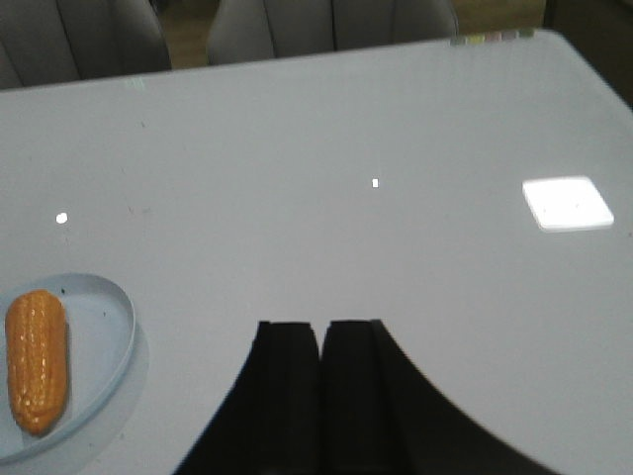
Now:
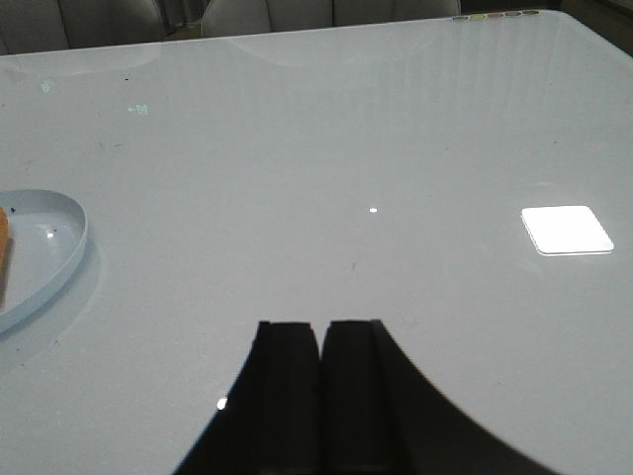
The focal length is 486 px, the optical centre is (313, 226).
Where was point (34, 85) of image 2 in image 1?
[54, 132]
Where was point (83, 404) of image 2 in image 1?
out of view
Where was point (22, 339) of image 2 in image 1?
[94, 432]
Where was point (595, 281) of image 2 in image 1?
[577, 366]
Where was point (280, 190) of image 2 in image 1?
[299, 263]
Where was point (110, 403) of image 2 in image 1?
out of view
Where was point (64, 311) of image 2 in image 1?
[126, 401]
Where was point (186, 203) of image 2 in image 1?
[216, 279]
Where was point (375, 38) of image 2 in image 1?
[376, 67]
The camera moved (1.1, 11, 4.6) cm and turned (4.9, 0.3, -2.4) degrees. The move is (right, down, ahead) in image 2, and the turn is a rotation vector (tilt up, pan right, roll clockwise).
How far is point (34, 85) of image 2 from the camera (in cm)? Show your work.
In image 1: (54, 132)
Lens distortion: small
Without the rotation = (54, 132) rotated by (-4.9, -0.3, 2.4) degrees = (58, 164)
Parallax in y = 164 - 85 = 79 px
Pixels from centre = 164 - 226 = -62 px
Depth = (focal length × move down - pixels from centre × move ahead) / parallax = (486 × 11 - (-62) × 4.6) / 79 = (5346 - (-285.2)) / 79 = 5631.2 / 79 = 71.3 cm
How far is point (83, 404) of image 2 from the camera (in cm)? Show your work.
In image 1: out of view, so can't triangulate
Depth by eye ≈ 27.5 cm
